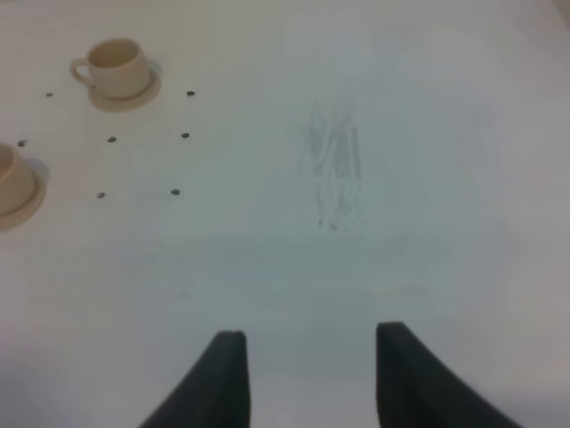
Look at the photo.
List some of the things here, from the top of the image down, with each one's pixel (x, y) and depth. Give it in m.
1. beige cup: [118, 69]; 0.488 m
2. beige saucer: [101, 102]; 0.520 m
3. beige saucer: [15, 218]; 0.436 m

